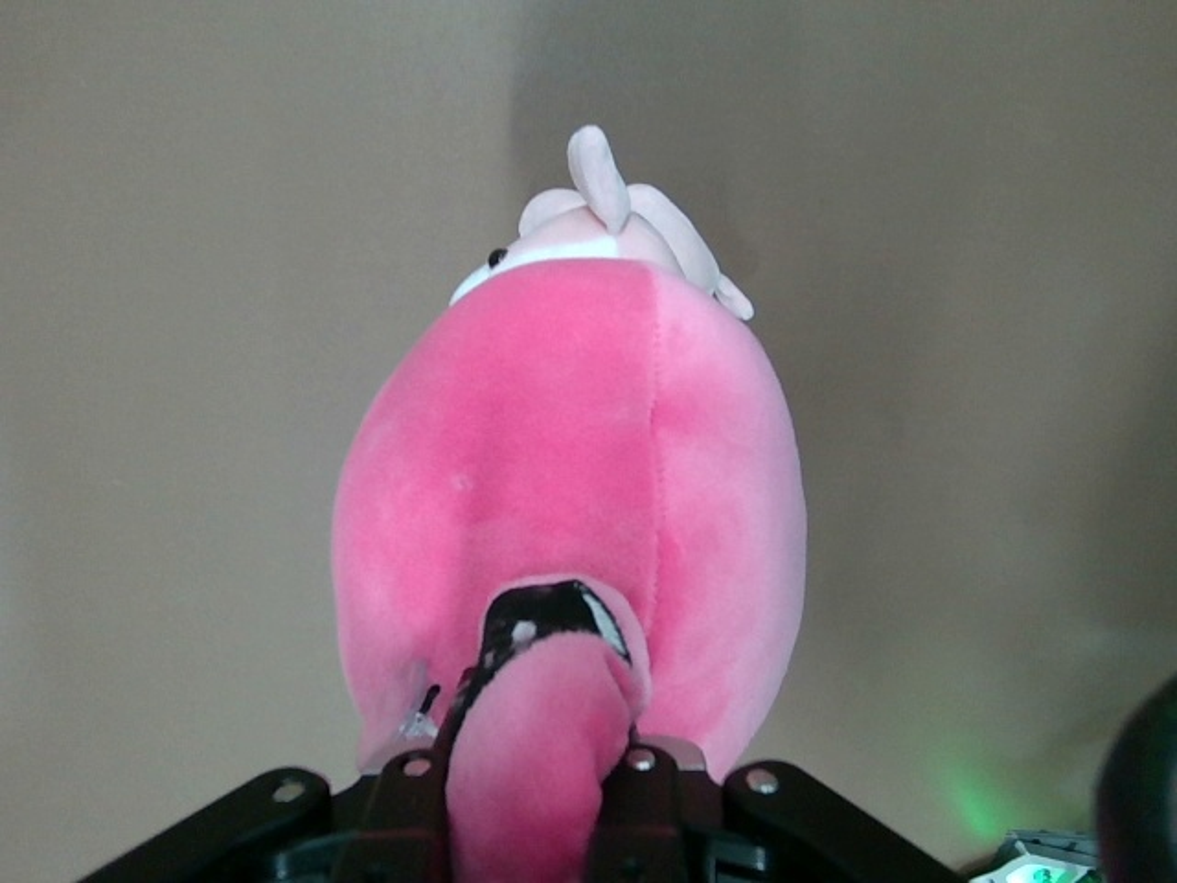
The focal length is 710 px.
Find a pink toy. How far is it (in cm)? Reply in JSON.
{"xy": [582, 433], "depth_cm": 18.7}
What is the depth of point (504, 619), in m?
0.143
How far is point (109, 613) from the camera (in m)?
0.530
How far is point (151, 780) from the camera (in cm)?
59.9
